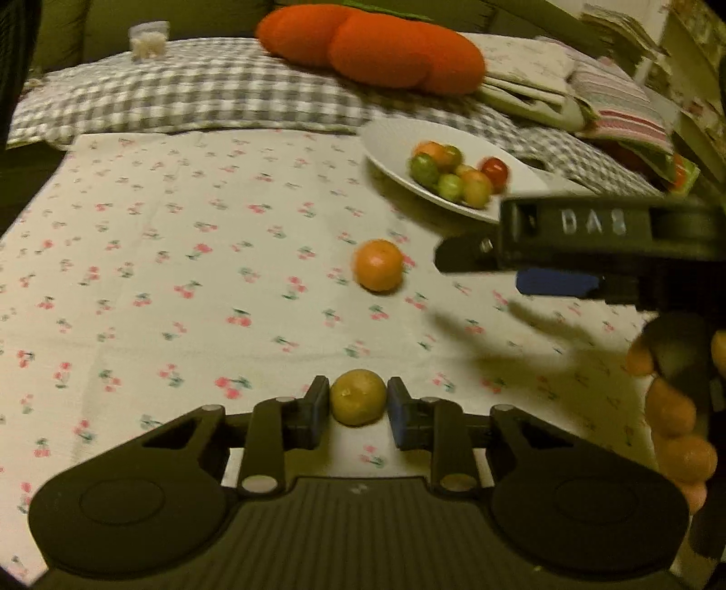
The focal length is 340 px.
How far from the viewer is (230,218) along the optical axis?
24.9 cm

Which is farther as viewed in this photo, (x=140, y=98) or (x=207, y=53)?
(x=207, y=53)

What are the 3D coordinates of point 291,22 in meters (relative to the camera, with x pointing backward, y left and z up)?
(-0.321, 0.088, 0.368)

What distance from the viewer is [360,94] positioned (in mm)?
378

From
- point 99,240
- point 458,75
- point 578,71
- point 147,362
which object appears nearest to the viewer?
point 147,362

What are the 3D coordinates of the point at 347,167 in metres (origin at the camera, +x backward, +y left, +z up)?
(-0.329, 0.011, 0.142)

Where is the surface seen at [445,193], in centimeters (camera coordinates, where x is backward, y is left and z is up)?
(-30.3, -8.2, 10.6)

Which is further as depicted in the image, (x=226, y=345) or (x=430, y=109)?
(x=430, y=109)

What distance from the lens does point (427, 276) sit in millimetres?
246

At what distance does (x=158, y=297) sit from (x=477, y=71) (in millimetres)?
477

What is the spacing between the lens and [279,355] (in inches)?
7.19

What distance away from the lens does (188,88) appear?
31.7 centimetres

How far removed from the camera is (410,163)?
11.97 inches

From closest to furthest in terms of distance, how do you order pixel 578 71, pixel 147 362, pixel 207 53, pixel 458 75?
1. pixel 147 362
2. pixel 458 75
3. pixel 207 53
4. pixel 578 71

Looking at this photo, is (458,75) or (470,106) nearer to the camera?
(458,75)

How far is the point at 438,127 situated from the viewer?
1.238 feet

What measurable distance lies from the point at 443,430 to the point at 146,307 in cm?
18.7

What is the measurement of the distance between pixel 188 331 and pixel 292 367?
0.218 ft

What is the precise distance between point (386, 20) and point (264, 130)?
22.9cm

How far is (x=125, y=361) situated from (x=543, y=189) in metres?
0.408

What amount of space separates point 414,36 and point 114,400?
486mm

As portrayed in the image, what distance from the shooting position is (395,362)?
0.629ft

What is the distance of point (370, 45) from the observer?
319 mm
